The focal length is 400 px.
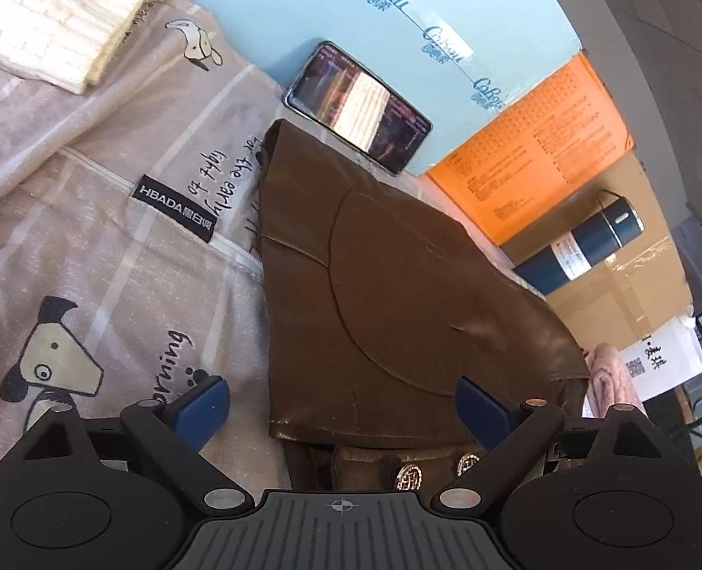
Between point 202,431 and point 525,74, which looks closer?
point 202,431

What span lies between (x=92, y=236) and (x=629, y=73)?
200.33 inches

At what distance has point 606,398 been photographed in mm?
449

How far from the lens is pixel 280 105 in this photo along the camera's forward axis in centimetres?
32.8

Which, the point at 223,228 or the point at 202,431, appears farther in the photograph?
the point at 223,228

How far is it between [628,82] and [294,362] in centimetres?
507.0

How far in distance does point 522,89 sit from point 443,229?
21.6 cm

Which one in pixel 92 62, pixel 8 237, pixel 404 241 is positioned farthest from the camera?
pixel 404 241

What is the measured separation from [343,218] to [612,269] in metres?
0.59

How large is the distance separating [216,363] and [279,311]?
4.0 cm

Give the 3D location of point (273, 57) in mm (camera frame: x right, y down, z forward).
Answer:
(-71, -213, 328)

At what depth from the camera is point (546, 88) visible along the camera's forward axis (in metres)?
0.44

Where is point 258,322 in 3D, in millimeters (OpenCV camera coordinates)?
(-43, 17, 182)

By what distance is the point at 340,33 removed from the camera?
0.32 metres

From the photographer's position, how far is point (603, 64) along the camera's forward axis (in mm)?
3251

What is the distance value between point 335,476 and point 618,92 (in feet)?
16.57

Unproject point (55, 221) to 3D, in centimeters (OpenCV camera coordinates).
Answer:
(-11.6, -2.5, 12.5)

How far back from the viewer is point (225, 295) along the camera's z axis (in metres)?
0.18

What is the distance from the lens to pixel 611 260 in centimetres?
60.1

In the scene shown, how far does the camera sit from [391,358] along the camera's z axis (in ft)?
0.73

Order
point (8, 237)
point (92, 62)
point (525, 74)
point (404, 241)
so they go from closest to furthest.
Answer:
point (8, 237) → point (92, 62) → point (404, 241) → point (525, 74)

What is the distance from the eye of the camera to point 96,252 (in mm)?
136
